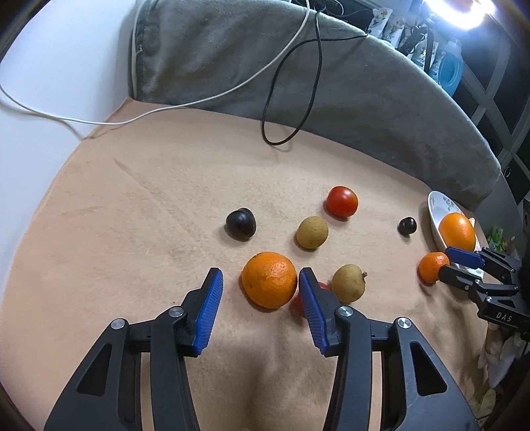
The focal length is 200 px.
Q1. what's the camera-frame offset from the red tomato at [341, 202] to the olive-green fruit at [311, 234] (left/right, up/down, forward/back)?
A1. left by 36 mm, down by 28 mm and back by 26 mm

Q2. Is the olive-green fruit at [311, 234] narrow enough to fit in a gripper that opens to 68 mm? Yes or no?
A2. yes

